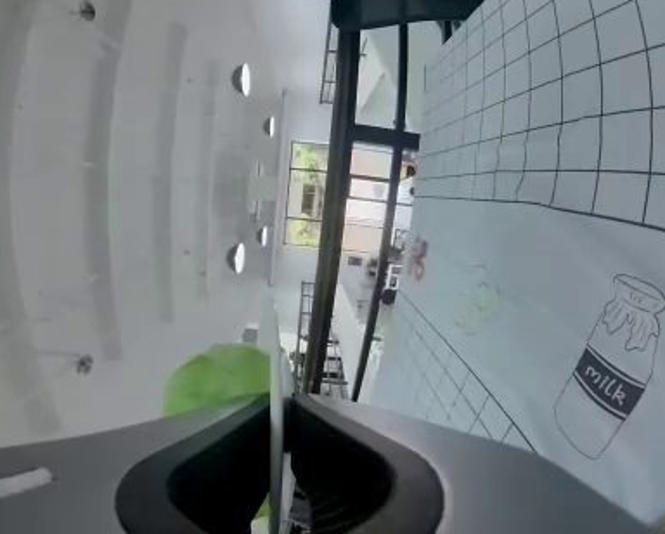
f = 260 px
**Question:** Give me the depth of the spot at pixel x=501, y=370.
(1) 78.8 cm
(2) 37.8 cm
**Answer:** (2)

**Question:** Give me the depth of the spot at pixel x=471, y=290.
(1) 207.6 cm
(2) 49.1 cm
(3) 427.2 cm
(4) 100.9 cm
**Answer:** (2)

**Question:** the camera and the spot at pixel x=515, y=177 less than 23 cm apart?
(1) No
(2) Yes
**Answer:** (1)

